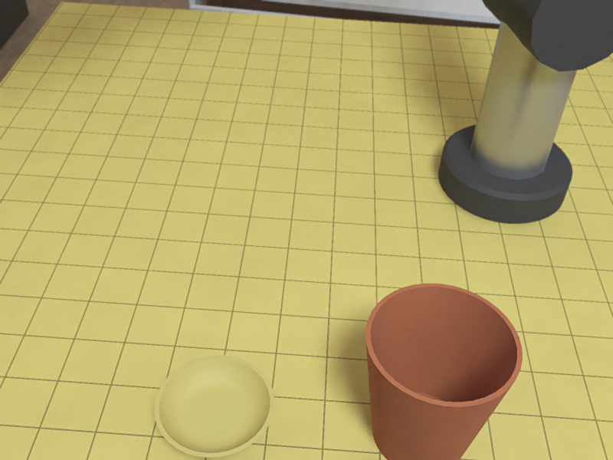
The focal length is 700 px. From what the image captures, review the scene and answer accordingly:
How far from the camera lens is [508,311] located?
1.834 feet

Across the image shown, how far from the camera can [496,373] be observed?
0.43m

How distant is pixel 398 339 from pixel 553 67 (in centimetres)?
24.8

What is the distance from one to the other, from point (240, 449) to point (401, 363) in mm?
121

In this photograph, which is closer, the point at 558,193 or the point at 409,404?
the point at 409,404

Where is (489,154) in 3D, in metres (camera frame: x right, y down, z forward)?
(0.164, -0.068, 0.627)

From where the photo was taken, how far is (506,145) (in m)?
0.61

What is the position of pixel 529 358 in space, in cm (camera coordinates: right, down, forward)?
(16.8, 9.7, 52.5)

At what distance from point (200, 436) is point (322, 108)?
421 millimetres

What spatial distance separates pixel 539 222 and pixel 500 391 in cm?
29.5

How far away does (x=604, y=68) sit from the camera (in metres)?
0.86

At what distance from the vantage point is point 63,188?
2.141ft

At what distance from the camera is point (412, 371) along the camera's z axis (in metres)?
0.48

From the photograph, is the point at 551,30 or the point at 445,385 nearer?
the point at 445,385

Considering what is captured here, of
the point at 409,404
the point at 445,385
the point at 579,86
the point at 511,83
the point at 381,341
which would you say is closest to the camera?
the point at 409,404

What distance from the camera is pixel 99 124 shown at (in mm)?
732

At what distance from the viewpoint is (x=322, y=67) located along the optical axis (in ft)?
2.75
